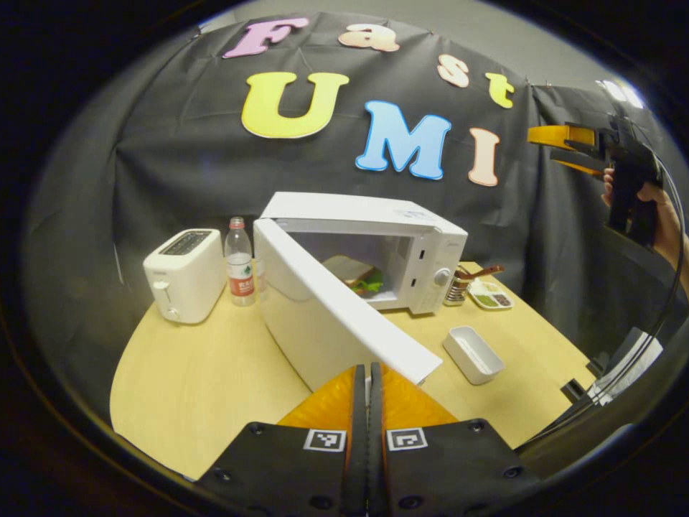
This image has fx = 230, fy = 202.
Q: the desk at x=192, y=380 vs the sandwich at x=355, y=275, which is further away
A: the sandwich
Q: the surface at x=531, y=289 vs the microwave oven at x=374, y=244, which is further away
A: the surface at x=531, y=289
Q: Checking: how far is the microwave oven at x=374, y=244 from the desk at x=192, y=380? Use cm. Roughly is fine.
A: 60 cm
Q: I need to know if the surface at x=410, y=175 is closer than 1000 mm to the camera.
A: yes
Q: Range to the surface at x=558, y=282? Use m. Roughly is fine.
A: 0.78 m
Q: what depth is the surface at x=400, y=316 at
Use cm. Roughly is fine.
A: 58 cm
